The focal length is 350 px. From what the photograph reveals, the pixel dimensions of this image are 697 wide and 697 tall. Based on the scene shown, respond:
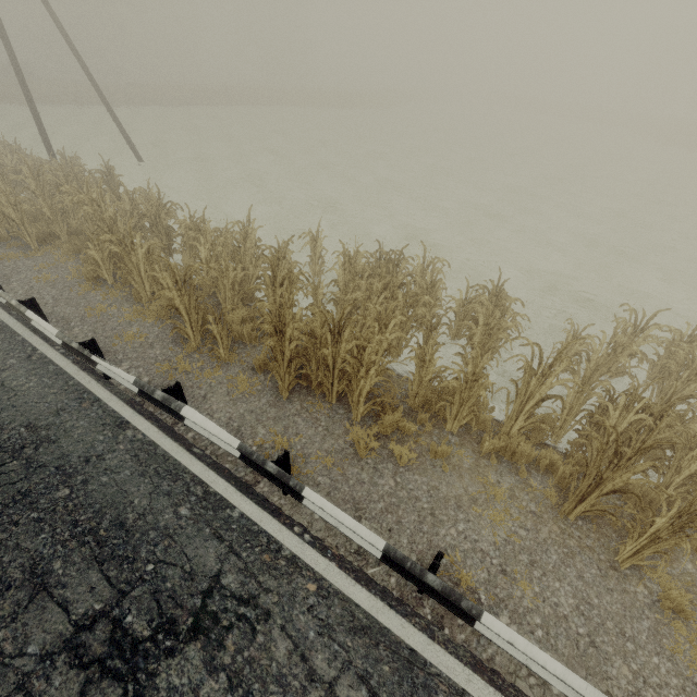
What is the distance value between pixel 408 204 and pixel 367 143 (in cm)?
1542

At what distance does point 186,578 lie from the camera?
149 inches

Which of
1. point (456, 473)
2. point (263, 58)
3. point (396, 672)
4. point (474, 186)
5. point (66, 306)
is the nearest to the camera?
point (396, 672)

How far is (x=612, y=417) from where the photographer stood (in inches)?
205

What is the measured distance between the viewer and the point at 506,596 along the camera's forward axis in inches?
159

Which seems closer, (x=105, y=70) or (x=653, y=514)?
(x=653, y=514)

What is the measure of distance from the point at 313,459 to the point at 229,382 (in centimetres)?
211

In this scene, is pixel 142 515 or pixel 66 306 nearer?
pixel 142 515

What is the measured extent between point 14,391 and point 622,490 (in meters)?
8.77

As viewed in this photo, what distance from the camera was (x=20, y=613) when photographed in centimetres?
343

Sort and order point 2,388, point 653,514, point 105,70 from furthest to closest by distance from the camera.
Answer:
point 105,70, point 2,388, point 653,514

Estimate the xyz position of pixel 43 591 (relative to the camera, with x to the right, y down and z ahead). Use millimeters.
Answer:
(-3143, 2505, 3586)

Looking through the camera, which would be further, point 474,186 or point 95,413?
point 474,186

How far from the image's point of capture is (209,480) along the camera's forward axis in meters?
4.71

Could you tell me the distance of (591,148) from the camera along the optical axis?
33.1m

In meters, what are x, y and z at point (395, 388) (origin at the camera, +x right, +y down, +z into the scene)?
(0.87, 0.73, 6.42)

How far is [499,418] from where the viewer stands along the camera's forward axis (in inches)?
255

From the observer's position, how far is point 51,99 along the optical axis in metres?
31.9
